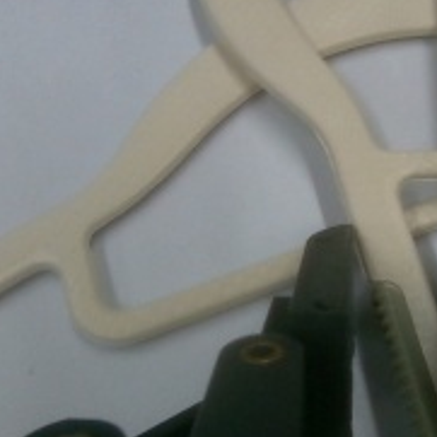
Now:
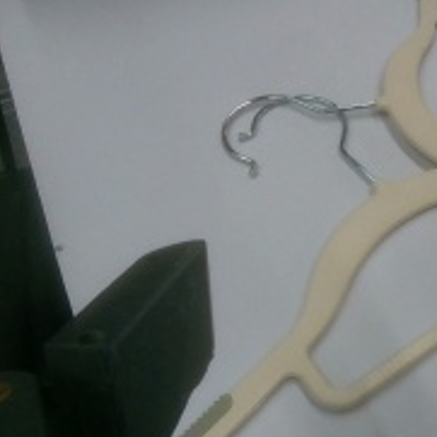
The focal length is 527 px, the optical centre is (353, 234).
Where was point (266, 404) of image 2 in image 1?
[1, 302]
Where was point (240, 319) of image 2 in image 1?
[14, 156]
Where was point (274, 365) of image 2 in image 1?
[29, 244]
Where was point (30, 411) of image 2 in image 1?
on the gripper
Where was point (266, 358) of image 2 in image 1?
[23, 229]
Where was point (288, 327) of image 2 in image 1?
[83, 185]
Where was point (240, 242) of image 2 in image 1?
[61, 32]
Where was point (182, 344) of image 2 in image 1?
on the gripper
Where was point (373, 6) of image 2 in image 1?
out of view
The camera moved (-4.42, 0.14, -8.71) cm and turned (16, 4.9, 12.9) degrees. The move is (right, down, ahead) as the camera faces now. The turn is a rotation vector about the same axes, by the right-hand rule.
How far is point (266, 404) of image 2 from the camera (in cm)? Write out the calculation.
Match in image 1: (1, 302)
Lens distortion: too large to triangulate
Depth ≈ 17.9 cm
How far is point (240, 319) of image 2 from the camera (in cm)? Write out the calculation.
Match in image 1: (14, 156)
Lens distortion: small
Without the rotation = (14, 156) rotated by (-16, -4.9, -12.9) degrees = (-53, 393)
Disparity in x = -53 − 240 = -293 px
Pixels from centre = -53 − 353 = -406 px
Depth = (focal length × move right − pixels from centre × move ahead) / disparity = (527 × (-4.42) − (-406) × (-8.71)) / (-293) = (-2329.34 − 3536.26) / (-293) = -5865.6 / (-293) = 20.0 cm
